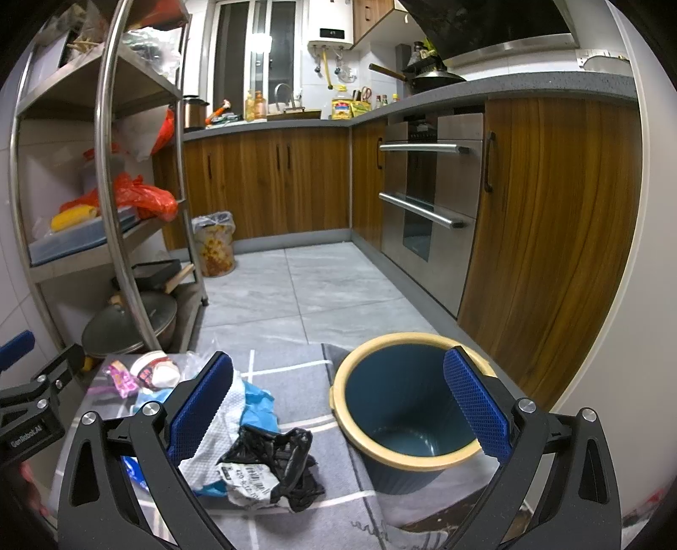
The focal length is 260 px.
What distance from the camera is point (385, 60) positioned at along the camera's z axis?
1.494 m

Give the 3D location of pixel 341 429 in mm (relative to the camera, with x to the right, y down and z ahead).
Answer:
(4, 211, 312)

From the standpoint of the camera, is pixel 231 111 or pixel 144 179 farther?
pixel 231 111

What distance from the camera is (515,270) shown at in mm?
497

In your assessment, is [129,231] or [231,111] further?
[231,111]

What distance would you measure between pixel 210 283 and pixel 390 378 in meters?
1.087

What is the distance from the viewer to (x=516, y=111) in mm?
384

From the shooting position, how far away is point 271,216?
4.991 ft

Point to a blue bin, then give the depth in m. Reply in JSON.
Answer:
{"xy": [406, 406], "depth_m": 0.504}

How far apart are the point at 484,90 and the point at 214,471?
0.826 metres

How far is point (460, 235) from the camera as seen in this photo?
67.9 centimetres

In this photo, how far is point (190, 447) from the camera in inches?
2.43

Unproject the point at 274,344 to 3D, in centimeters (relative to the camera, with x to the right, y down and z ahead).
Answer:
(-21.1, 23.1, 82.6)

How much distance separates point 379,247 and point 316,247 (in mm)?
512

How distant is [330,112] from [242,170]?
0.931 metres

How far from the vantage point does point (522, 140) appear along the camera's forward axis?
39.6 centimetres

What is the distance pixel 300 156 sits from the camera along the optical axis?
1.411 meters

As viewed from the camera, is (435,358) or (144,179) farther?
(144,179)
